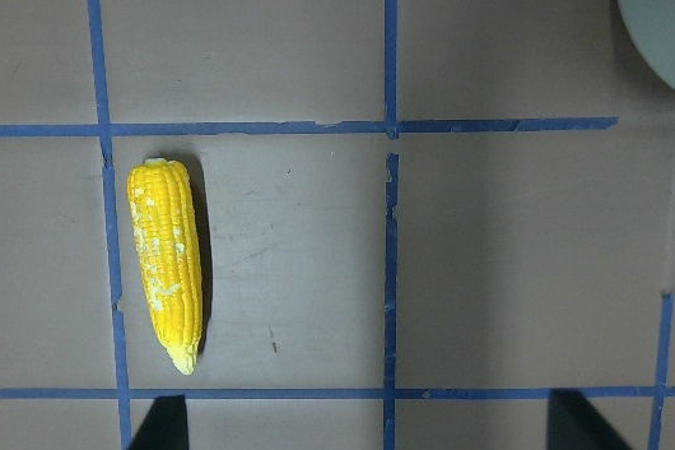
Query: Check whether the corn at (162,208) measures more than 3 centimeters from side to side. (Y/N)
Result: Y
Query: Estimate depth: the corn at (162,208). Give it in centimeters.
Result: 45.6 centimeters, roughly.
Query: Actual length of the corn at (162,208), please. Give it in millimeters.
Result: Maybe 184 millimeters.
